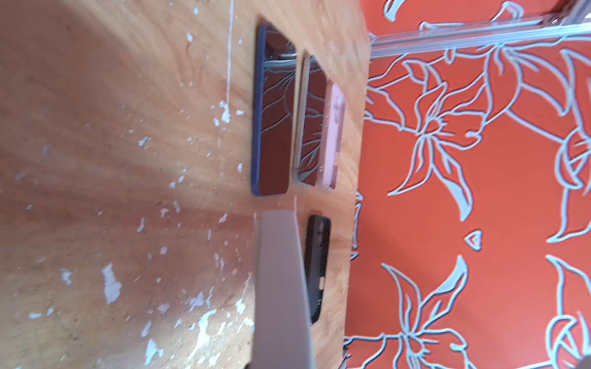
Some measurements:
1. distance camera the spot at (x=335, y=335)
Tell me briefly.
The spot at (x=335, y=335) sits 63.4 centimetres from the camera.
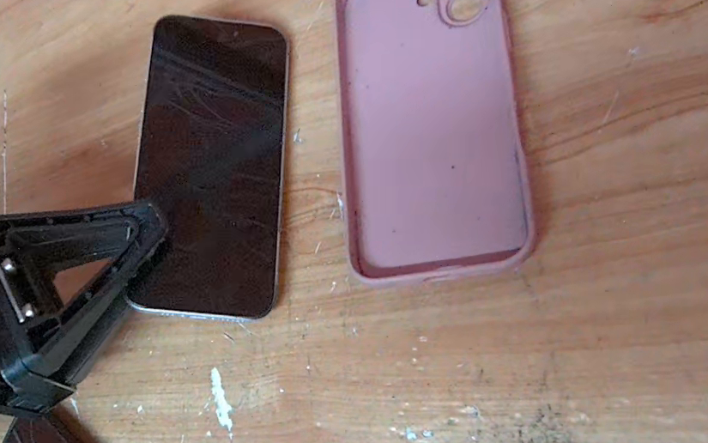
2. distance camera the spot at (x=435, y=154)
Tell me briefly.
The spot at (x=435, y=154) sits 26.2 centimetres from the camera.
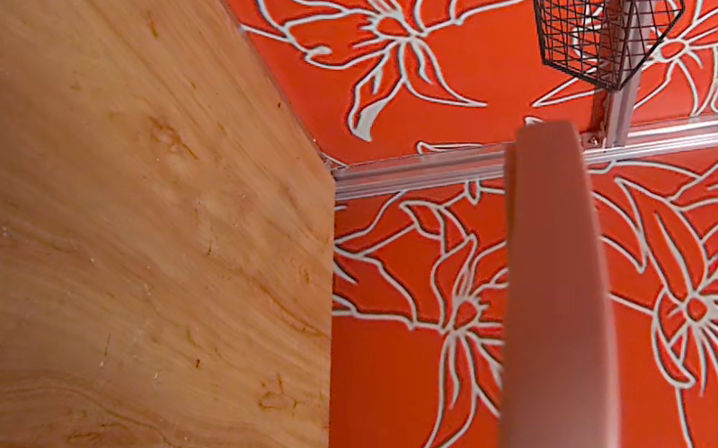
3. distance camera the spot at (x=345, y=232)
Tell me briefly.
The spot at (x=345, y=232) sits 89.9 centimetres from the camera.
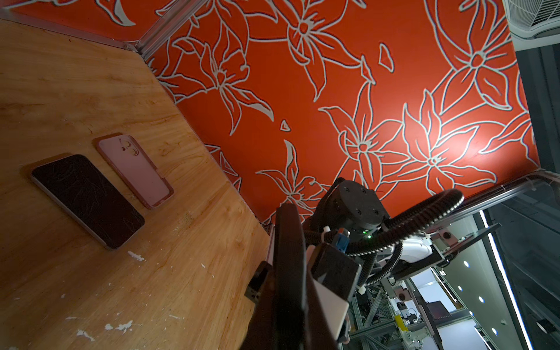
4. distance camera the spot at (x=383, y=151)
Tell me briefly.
The spot at (x=383, y=151) sits 69.5 centimetres from the camera.
